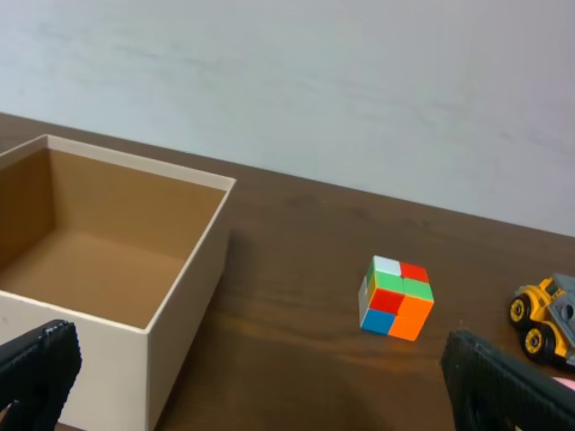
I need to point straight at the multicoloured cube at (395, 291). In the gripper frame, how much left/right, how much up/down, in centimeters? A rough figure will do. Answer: 11 centimeters right, 12 centimeters down
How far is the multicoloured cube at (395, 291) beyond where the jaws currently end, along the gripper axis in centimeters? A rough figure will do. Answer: 20 centimeters
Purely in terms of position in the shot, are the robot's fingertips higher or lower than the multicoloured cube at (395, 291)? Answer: lower
